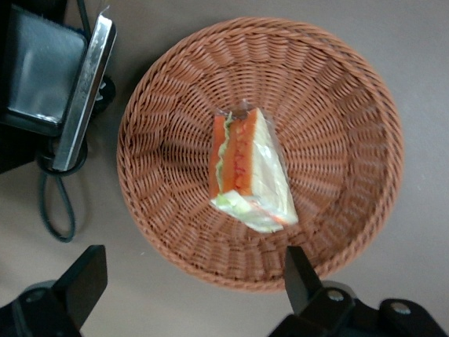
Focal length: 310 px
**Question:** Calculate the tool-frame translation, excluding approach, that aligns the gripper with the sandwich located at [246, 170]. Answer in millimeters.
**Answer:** Move 33 mm right and 23 mm up.

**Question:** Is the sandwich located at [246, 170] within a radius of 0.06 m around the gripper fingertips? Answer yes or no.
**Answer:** no

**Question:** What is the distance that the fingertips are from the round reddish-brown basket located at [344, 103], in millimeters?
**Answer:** Estimated at 236 mm.

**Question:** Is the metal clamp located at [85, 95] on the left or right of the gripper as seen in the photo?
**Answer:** Left!

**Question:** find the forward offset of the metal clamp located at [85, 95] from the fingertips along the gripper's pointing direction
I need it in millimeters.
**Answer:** 136 mm forward.

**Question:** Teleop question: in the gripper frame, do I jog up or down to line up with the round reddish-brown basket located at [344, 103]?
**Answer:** It's up in the gripper's frame.

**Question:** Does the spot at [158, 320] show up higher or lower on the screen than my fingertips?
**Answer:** In the picture, the spot at [158, 320] appears lower than the fingertips.

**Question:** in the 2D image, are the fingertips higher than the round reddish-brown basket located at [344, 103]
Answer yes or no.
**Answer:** No.

